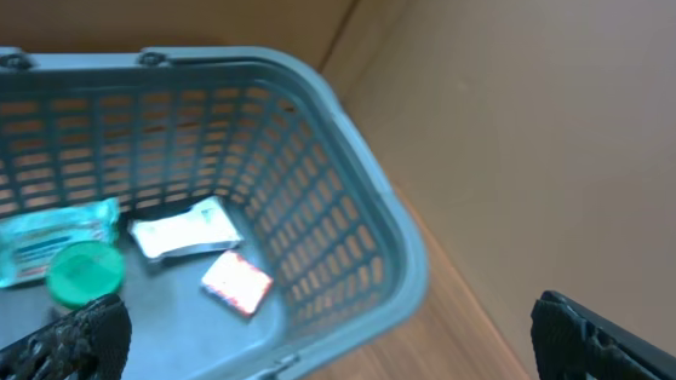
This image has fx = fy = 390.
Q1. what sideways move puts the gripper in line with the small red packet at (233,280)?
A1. Left: 12.5 cm

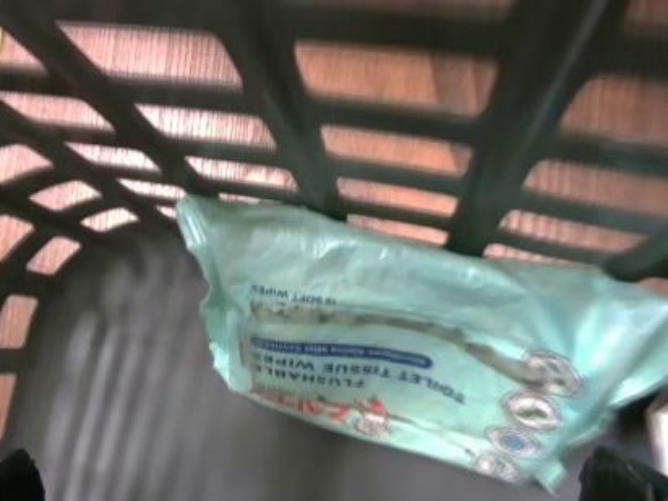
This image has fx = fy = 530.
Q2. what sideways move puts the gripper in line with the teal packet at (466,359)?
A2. Right: 3.9 cm

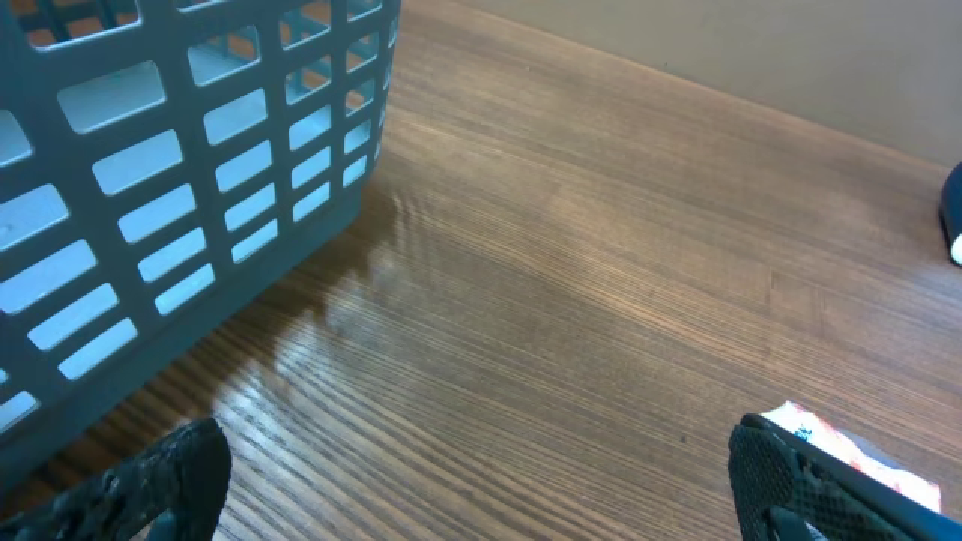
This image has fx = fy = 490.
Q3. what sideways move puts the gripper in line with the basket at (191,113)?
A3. Left: 9.1 cm

